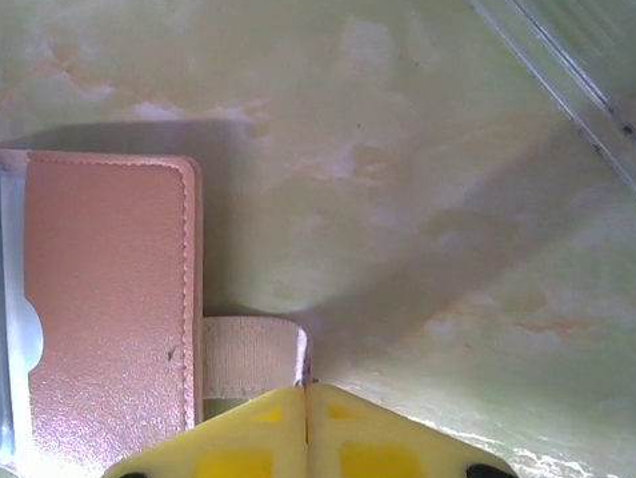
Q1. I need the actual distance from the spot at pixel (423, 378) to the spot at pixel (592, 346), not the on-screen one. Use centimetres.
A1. 3.6 cm

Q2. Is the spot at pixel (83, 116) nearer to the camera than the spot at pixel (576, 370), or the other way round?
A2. The spot at pixel (576, 370)

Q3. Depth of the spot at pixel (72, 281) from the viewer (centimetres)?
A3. 13.5 cm

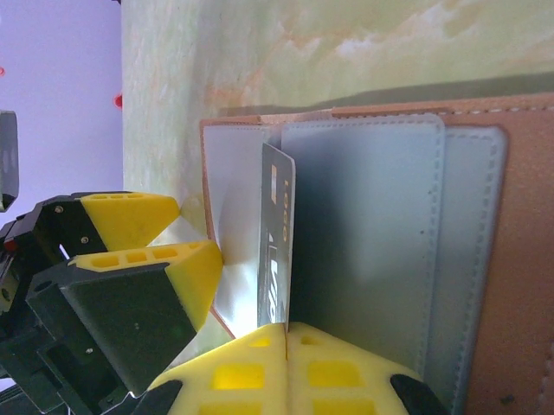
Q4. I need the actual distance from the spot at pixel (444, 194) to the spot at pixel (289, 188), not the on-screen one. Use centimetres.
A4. 3.9 cm

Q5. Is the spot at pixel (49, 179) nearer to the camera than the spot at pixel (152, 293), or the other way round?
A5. The spot at pixel (152, 293)

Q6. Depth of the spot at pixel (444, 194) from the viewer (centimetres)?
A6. 6.8 cm

